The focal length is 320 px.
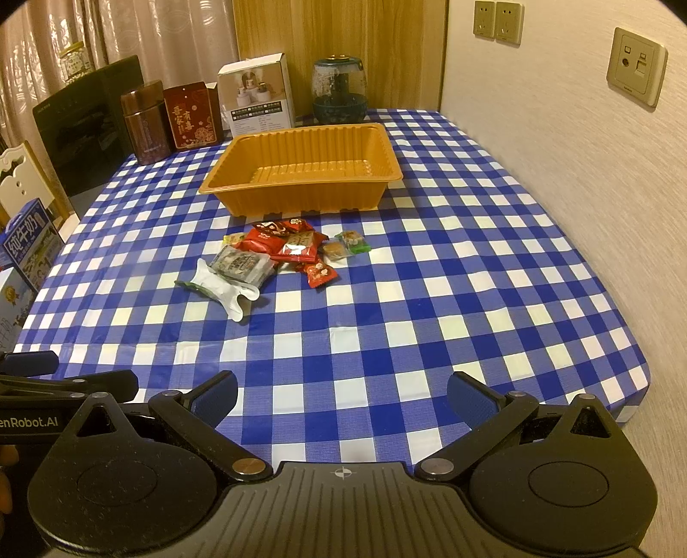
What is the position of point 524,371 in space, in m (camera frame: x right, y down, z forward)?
(0.174, 0.071, 0.267)

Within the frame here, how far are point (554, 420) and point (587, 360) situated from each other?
282 millimetres

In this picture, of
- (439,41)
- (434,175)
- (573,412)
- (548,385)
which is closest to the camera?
(573,412)

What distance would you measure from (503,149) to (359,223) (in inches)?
14.26

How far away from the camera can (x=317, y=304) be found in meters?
0.333

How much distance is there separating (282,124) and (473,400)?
2.187ft

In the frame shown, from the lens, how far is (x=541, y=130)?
0.396m

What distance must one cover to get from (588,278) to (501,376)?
0.220 metres

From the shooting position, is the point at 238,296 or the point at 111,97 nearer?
the point at 238,296

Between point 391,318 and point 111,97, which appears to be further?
point 111,97

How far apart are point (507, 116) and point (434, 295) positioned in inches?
16.55

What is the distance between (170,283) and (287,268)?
0.155 metres

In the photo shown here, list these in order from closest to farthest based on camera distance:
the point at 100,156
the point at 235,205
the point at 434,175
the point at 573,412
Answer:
the point at 573,412, the point at 235,205, the point at 434,175, the point at 100,156

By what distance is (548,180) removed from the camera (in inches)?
16.39

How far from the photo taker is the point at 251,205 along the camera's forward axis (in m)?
0.424

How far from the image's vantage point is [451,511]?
0.044 metres

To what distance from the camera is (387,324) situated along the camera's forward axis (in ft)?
1.026

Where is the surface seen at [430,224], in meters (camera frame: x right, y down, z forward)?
(0.119, -0.099, 0.415)

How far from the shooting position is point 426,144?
58.9 cm

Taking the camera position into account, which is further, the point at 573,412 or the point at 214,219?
the point at 214,219

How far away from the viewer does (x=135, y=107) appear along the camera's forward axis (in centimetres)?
51.1

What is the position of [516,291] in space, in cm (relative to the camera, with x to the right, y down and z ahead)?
(20.0, -0.7, 33.1)

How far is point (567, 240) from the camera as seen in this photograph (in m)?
0.386
